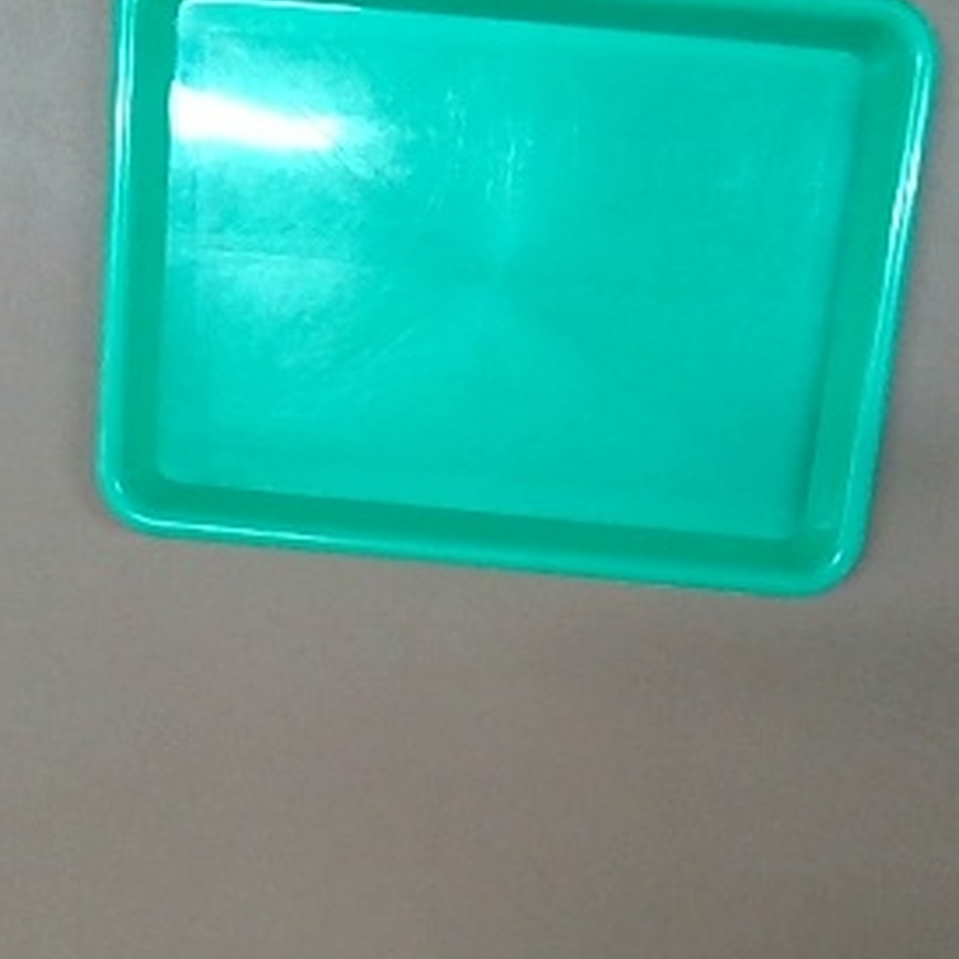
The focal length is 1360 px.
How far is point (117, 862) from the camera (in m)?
0.663
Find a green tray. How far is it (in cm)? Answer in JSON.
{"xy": [505, 260], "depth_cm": 59.4}
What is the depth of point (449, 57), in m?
0.576
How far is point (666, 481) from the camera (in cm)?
61.2
